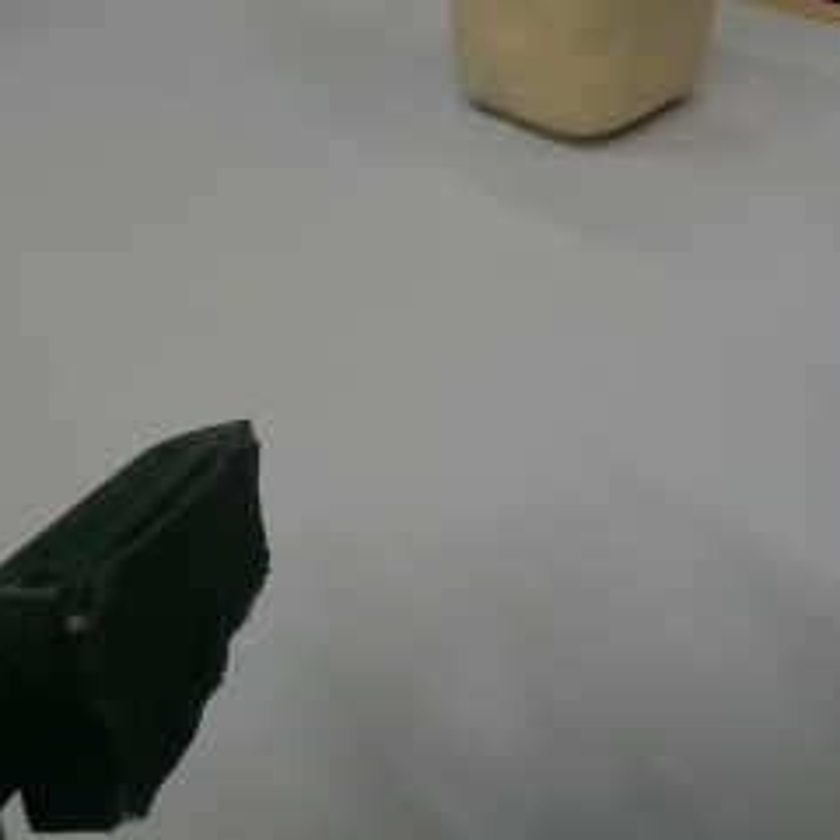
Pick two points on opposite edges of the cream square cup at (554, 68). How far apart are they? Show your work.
Actual size ≈ 9.4 cm
Endpoints: (460, 68), (701, 68)
Size in the image = 701 − 460 = 241 px
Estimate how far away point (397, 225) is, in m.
0.255
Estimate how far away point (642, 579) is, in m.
0.159
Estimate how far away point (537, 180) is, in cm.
27.4
